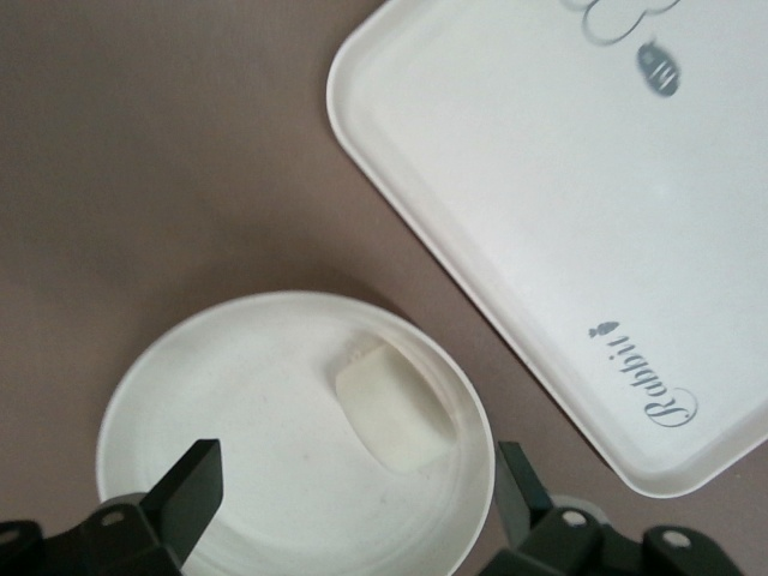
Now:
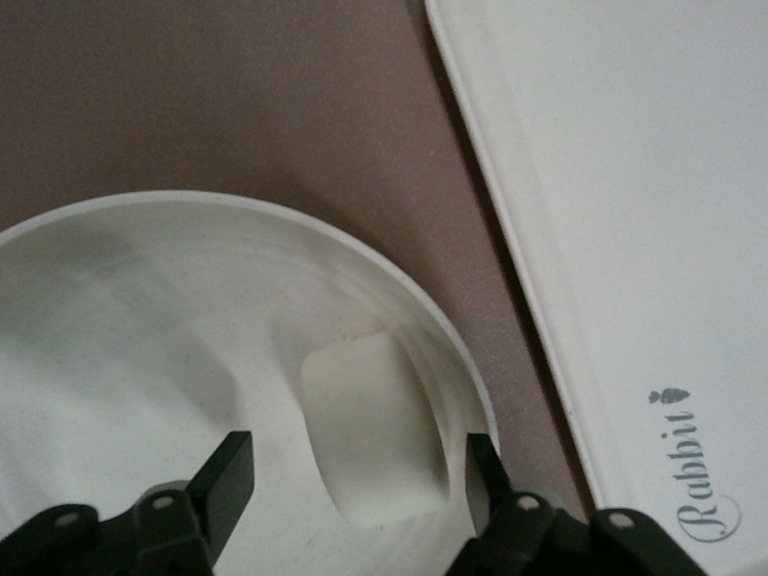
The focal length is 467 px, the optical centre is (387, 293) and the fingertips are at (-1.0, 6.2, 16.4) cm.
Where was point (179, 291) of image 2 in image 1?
[247, 359]
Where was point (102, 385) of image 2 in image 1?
[218, 432]
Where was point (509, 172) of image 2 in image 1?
[429, 218]
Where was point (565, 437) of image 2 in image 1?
[534, 378]
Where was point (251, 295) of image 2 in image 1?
[291, 348]
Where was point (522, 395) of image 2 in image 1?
[497, 358]
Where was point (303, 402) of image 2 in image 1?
[342, 406]
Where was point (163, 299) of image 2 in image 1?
[239, 367]
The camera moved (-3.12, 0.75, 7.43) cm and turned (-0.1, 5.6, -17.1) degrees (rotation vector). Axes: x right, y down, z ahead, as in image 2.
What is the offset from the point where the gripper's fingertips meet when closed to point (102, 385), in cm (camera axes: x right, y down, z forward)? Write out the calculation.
Same point in image 1: (218, 432)
Lens distortion: small
Corrected for the turn = (218, 432) rotated by (0.1, -5.6, 17.1) degrees = (129, 372)
Disparity in x = 129 − 102 = 27 px
Pixels from centre = 129 − 387 = -258 px
Depth = (focal length × move right − pixels from centre × move ahead) ÷ disparity = (467 × (-3.12) − (-258) × 7.43) ÷ 27 = (-1457.04 − (-1916.94)) ÷ 27 = 459.9 ÷ 27 = 17.0 cm
Right of the camera = (x − centre x) × depth ÷ focal length = (102 − 387) × 17.0 ÷ 467 = -10.4 cm
Down from the camera = (y − centre y) × depth ÷ focal length = (385 − 293) × 17.0 ÷ 467 = 3.3 cm
From the fingertips = (right, down, depth) − fingertips = (-10.4, 3.3, 17.0) − (-1.0, 6.2, 16.4) = (-9.4, -2.9, 0.6) cm
Is that point where the fingertips would close? no
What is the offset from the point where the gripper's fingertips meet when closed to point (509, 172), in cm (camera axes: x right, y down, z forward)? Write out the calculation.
Same point in image 1: (429, 218)
Lens distortion: small
Corrected for the turn = (429, 218) rotated by (0.1, -5.6, 17.1) degrees = (404, 226)
Disparity in x = 404 − 509 = -105 px
Pixels from centre = 404 − 387 = 17 px
Depth = (focal length × move right − pixels from centre × move ahead) ÷ disparity = (467 × (-3.12) − 17 × 7.43) ÷ (-105) = (-1457.04 − 126.31) ÷ (-105) = -1583.35 ÷ (-105) = 15.1 cm
Right of the camera = (x − centre x) × depth ÷ focal length = (509 − 387) × 15.1 ÷ 467 = 3.9 cm
Down from the camera = (y − centre y) × depth ÷ focal length = (172 − 293) × 15.1 ÷ 467 = -3.9 cm
From the fingertips = (right, down, depth) − fingertips = (3.9, -3.9, 15.1) − (-1.0, 6.2, 16.4) = (4.9, -10.1, -1.3) cm
Is that point where the fingertips would close? no
